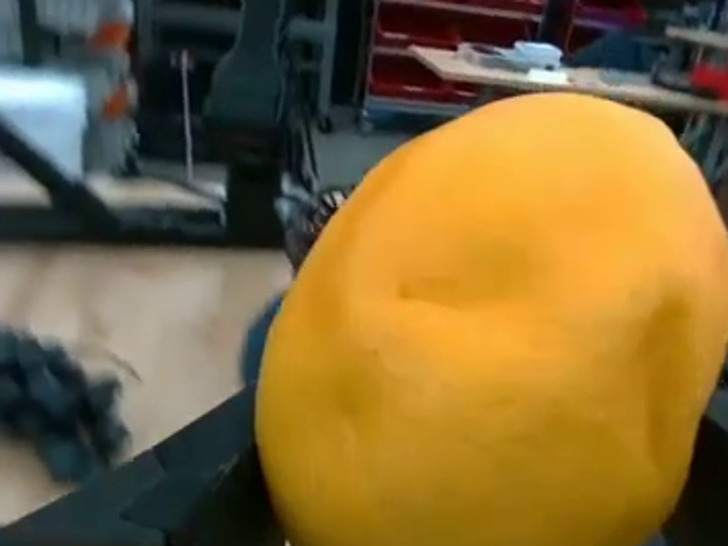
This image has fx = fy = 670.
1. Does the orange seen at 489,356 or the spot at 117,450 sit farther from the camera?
the spot at 117,450
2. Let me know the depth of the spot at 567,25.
About 3876mm from the camera.
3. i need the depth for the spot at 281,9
That's 606mm.
